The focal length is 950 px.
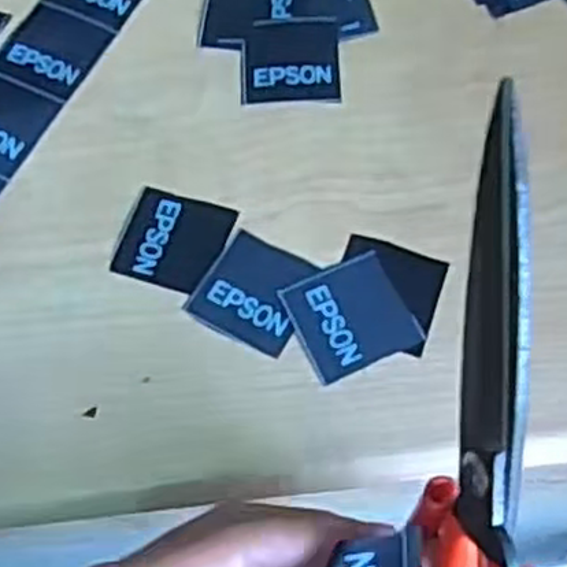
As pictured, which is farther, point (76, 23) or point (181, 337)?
point (76, 23)

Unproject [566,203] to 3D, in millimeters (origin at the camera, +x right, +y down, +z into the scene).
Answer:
(110, -31, 364)

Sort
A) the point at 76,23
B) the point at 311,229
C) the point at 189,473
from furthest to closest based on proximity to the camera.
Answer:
the point at 76,23 → the point at 311,229 → the point at 189,473

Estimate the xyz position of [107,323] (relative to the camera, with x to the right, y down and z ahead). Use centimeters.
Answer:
(-6.4, 1.5, 35.3)

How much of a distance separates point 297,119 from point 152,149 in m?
0.06

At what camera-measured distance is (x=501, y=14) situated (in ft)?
1.32

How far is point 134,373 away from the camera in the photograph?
34.5cm

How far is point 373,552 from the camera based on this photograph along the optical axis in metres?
0.26

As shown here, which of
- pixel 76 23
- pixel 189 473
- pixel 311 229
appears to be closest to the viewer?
pixel 189 473

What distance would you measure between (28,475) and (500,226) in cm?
19.7

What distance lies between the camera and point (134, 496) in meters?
0.33

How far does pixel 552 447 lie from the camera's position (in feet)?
1.07

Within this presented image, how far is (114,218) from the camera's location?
14.60 inches

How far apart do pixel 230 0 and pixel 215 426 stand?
7.35 inches

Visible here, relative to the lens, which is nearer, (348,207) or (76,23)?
(348,207)

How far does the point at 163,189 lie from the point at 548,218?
15.0cm

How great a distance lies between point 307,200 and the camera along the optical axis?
370 mm

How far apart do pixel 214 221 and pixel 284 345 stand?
0.192ft

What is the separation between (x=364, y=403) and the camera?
1.101ft

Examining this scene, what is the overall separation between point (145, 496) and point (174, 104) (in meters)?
0.16

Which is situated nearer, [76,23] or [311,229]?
[311,229]

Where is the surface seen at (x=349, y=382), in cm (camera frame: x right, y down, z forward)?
(2.4, 3.5, 33.9)

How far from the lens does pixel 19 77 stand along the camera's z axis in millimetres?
401
